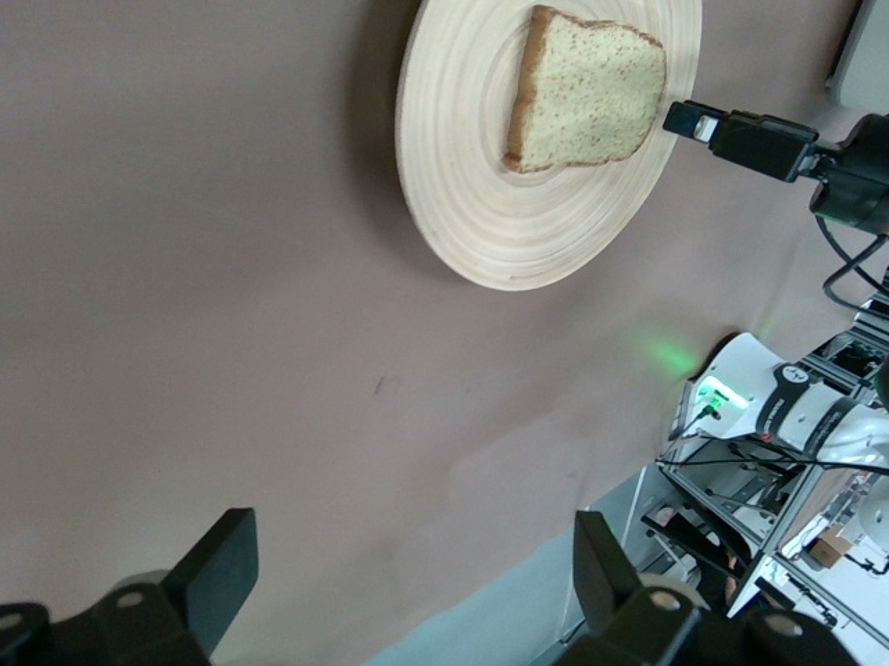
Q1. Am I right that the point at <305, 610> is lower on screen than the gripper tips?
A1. yes

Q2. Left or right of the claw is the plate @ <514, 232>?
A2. right

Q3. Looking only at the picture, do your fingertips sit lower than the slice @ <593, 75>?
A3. yes

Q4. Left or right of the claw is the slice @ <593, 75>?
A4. right

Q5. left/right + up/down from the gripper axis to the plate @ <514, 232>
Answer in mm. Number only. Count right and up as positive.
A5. (67, 128)

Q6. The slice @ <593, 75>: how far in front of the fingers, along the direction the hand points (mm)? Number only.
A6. 275

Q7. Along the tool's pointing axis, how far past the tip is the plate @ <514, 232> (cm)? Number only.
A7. 31.6

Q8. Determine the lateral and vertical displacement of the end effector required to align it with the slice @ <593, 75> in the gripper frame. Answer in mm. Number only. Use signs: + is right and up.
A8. (123, 245)

